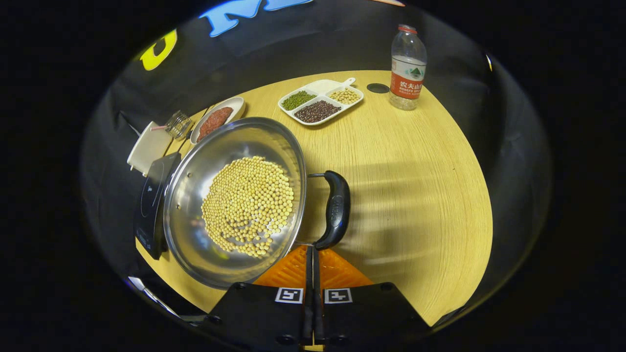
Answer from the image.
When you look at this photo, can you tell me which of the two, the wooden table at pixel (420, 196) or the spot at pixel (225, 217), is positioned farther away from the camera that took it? spot at pixel (225, 217)
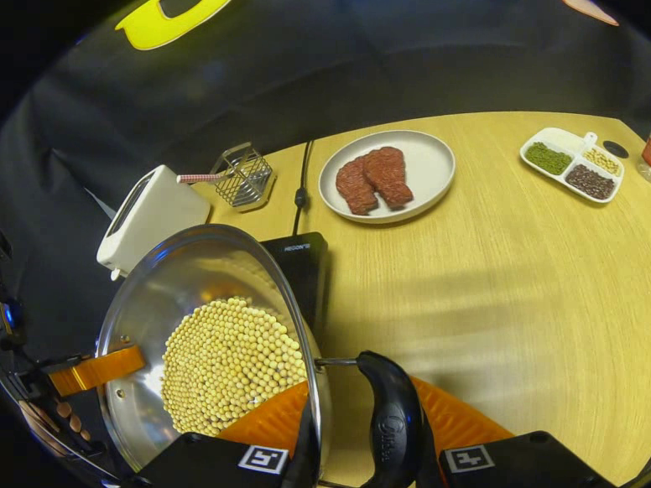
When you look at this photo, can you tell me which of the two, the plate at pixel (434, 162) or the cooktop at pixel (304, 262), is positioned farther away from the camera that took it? plate
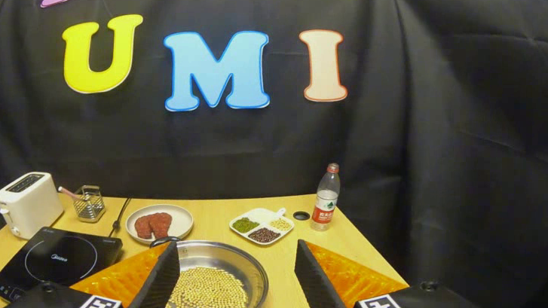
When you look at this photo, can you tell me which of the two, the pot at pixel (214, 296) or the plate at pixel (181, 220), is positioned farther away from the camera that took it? plate
